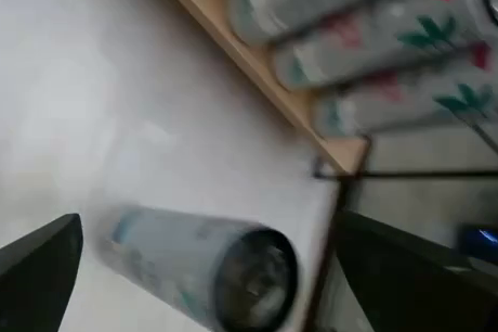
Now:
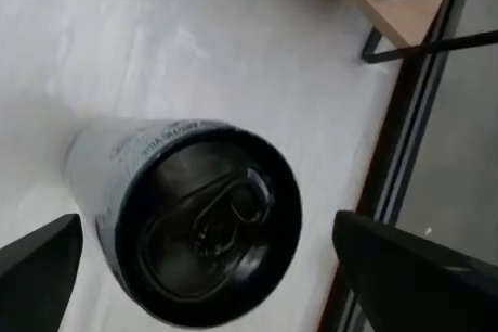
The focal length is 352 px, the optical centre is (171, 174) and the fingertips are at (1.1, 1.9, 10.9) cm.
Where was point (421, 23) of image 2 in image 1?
[350, 159]
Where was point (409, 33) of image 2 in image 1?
[344, 163]
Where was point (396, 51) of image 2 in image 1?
[335, 175]
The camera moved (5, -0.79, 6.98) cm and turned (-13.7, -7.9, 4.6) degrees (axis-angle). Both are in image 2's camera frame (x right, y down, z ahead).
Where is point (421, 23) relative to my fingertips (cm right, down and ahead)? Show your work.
Match in image 1: (350, 159)
Lens distortion: small, but the shift is too small to rely on once the turn is undone
Depth by eye: about 26.1 cm
Right of the camera: about 18.8 cm
Down from the camera: about -11.3 cm
Offset = (right, down, depth) - fingertips = (18.8, -11.3, 26.1) - (1.1, 1.9, 10.9) = (17.7, -13.2, 15.2) cm
Would closing now pinch that exact spot? no
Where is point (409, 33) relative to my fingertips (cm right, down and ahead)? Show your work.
Match in image 1: (344, 163)
Lens distortion: small, but the shift is too small to rely on once the turn is undone
Depth by eye: about 25.8 cm
Right of the camera: about 17.7 cm
Down from the camera: about -10.5 cm
Offset = (right, down, depth) - fingertips = (17.7, -10.5, 25.8) - (1.1, 1.9, 10.9) = (16.6, -12.4, 14.9) cm
Would closing now pinch that exact spot? no
